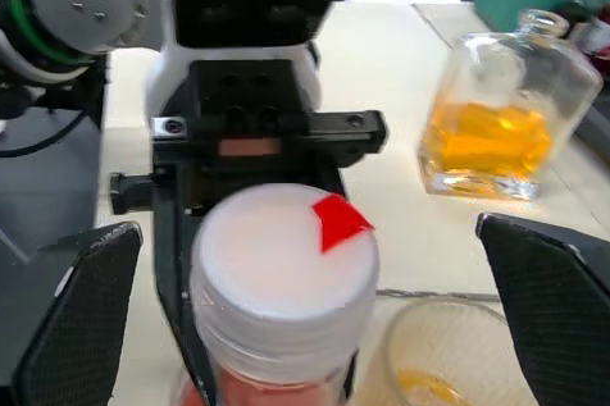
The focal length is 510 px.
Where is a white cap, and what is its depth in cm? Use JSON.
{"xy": [283, 306], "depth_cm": 8.5}
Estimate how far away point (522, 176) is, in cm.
40.3
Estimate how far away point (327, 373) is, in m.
0.10
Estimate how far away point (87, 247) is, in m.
0.08
